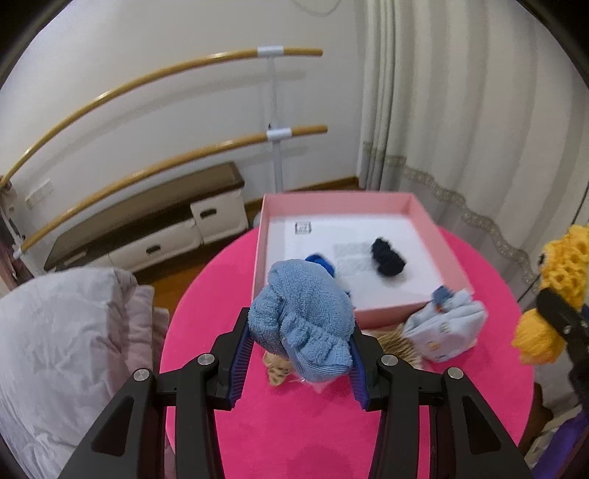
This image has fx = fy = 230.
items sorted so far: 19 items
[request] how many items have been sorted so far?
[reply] 19 items have been sorted so far.
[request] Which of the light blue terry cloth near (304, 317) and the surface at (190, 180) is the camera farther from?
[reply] The surface at (190, 180)
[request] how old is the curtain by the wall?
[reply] can't tell from the photo
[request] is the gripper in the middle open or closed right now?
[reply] closed on a blue cloth
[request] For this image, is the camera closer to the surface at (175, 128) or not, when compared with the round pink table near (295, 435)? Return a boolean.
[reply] False
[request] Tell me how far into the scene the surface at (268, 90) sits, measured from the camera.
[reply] 1.127 m
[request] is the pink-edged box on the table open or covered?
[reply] it's open at the top, with nothing covering it.
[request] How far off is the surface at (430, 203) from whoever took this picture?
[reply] 1.184 m
